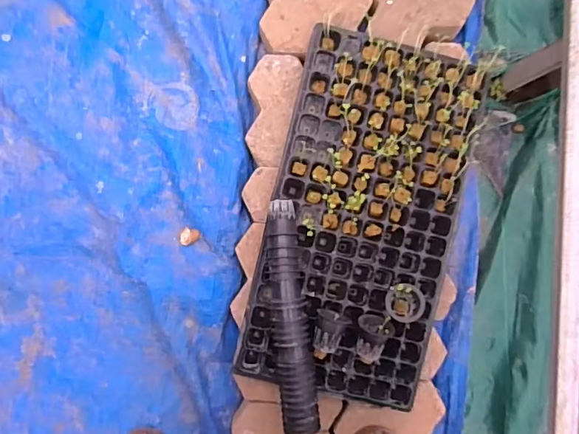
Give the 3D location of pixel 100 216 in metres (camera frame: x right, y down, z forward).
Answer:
(-0.299, -0.001, 0.778)

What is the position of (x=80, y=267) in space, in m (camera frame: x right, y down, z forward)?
(-0.347, 0.084, 0.817)

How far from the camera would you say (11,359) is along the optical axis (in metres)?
0.834

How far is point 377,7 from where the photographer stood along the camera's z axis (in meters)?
0.787

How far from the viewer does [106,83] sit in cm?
80.0

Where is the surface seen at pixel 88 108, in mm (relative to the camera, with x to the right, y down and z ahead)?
(-326, -177, 796)

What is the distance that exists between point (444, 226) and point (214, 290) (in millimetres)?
374

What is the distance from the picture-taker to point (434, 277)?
74.5cm

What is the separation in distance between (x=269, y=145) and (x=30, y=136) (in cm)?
38.3

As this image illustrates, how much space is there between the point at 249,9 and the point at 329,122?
0.232 metres

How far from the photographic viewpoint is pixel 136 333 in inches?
32.57

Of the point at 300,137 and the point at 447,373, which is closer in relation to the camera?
the point at 300,137

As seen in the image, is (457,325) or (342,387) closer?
(342,387)

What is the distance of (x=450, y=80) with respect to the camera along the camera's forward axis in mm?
739

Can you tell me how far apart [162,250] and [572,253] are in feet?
1.909

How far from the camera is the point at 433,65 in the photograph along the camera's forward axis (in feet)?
2.407

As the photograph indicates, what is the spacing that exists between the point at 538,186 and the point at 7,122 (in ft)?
2.845

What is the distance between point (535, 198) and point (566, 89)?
247 mm

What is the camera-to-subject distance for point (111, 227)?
2.552 ft

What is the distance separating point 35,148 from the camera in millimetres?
777
